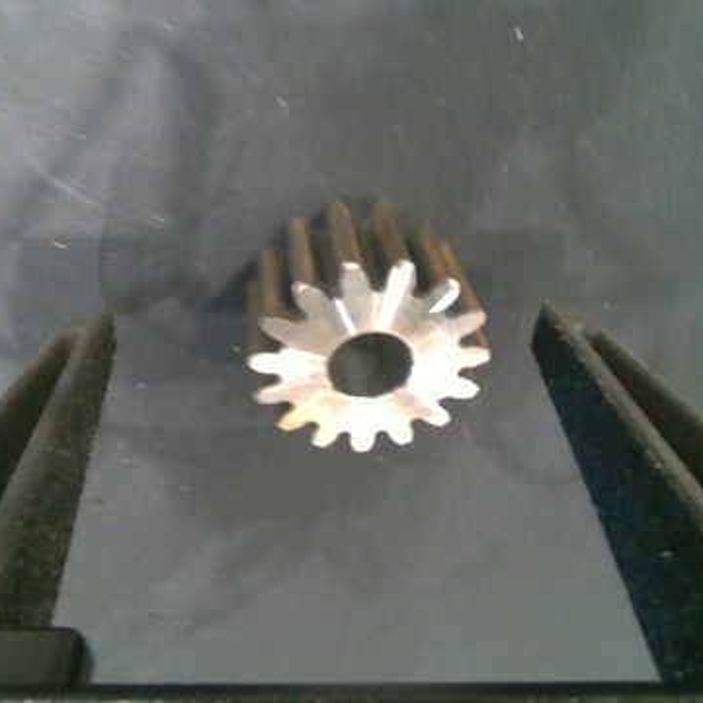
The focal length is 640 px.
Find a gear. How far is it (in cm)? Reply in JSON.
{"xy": [368, 352], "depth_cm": 11.5}
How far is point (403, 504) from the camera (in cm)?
17.3
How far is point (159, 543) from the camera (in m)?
0.181
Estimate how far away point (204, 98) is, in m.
0.108
